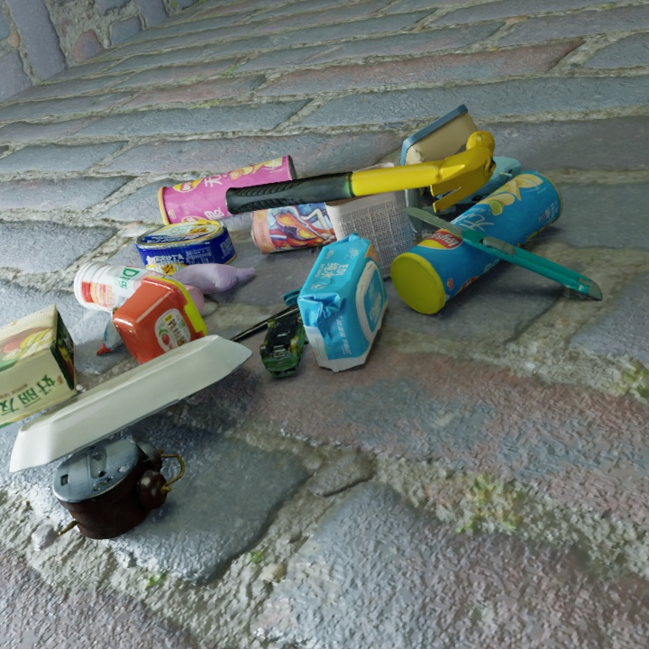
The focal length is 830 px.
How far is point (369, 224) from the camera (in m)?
0.926
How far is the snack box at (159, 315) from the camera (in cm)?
95.3
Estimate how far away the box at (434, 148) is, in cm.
104.6
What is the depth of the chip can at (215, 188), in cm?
127.4
